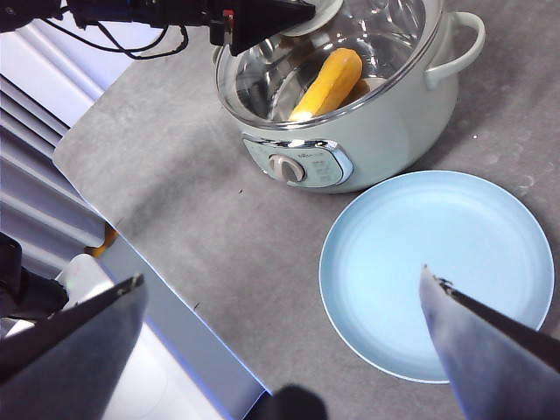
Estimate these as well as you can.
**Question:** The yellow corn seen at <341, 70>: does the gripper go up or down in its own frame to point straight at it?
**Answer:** up

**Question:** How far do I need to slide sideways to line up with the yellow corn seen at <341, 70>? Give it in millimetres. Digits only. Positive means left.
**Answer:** -61

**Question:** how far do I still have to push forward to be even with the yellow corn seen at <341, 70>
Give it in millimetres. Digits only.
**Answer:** 348

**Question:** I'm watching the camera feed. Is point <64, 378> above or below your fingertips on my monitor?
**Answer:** below

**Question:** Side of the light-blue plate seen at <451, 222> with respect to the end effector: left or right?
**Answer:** right

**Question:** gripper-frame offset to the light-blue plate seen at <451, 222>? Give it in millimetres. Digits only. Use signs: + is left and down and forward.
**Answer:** -162, 81, 241

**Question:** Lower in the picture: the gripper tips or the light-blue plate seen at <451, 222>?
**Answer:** the gripper tips

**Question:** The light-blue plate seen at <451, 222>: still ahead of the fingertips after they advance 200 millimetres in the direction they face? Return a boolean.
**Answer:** true

